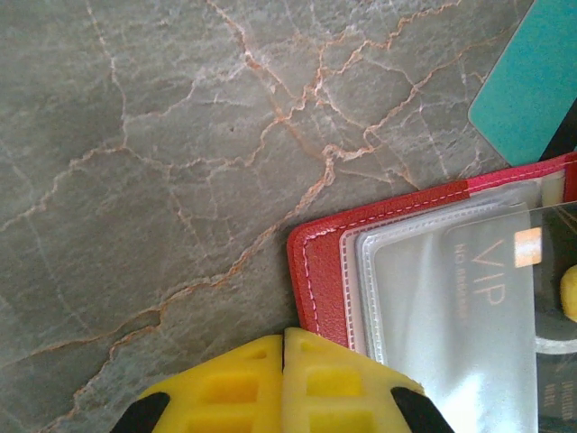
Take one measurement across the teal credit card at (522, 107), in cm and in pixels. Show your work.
Physical span ≈ 4.1 cm
Edges: (522, 20), (522, 163)
Span in pixels = 163 − 20 = 143 px
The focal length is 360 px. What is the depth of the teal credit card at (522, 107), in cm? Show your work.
Depth = focal length × physical span / span in pixels = 360 × 4.1 / 143 = 10.3 cm
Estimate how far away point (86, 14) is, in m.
0.063
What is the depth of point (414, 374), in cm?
10.1
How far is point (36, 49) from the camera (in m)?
0.062
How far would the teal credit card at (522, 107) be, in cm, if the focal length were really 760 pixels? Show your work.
Depth = focal length × physical span / span in pixels = 760 × 4.1 / 143 = 21.8 cm
